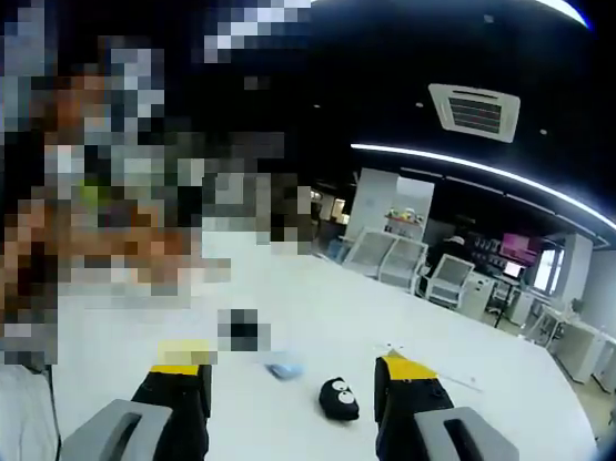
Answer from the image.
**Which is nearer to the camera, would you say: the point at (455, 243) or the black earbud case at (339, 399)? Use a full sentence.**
Between the black earbud case at (339, 399) and the point at (455, 243), the nearer to the camera turns out to be the black earbud case at (339, 399).

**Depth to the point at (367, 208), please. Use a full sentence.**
The camera sees the point at (367, 208) at a depth of 541 centimeters.

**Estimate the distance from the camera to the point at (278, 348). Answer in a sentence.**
The camera's distance to the point at (278, 348) comes out to 38 centimeters.

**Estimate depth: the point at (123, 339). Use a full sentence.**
In this image, the depth of the point at (123, 339) is roughly 25 centimeters.

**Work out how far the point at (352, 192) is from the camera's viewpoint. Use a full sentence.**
In camera coordinates, the point at (352, 192) has a depth of 575 centimeters.

